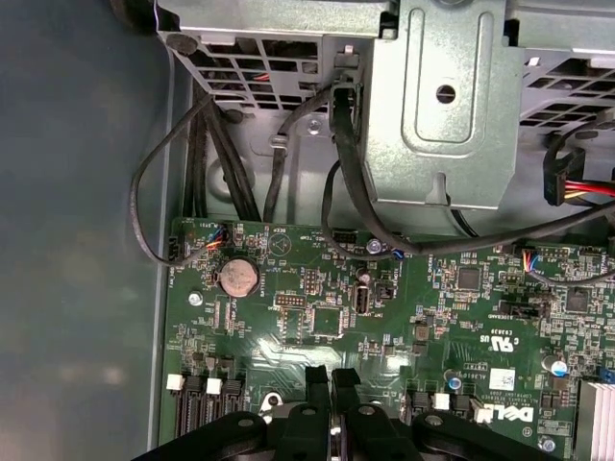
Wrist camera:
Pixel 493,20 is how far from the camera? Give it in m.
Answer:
Its depth is about 0.120 metres.
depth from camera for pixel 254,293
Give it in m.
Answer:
Its depth is about 0.207 metres.
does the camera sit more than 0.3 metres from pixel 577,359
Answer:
Nope
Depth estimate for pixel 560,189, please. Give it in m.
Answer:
The depth is 0.164 metres.
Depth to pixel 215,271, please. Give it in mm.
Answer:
It's roughly 200 millimetres from the lens.
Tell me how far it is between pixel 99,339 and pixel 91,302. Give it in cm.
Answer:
Straight line: 1.8 centimetres.
